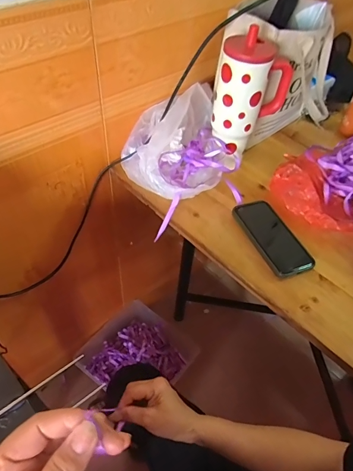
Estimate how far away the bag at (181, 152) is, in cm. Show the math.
Edge pixels: (206, 83), (155, 241)
Real size ≈ 32.1 cm
Apparent size = √((206 − 155)² + (241 − 83)²) = 166 px
Focal length ≈ 330 px
Depth = focal length × real size / apparent size = 330 × 32.1 / 166 = 63.8 cm
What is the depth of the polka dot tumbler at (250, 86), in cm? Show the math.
Edge pixels: (257, 24), (228, 145)
Real size ≈ 23.4 cm
Apparent size = √((257 − 228)² + (145 − 24)²) = 124 px
Depth = focal length × real size / apparent size = 330 × 23.4 / 124 = 62.3 cm
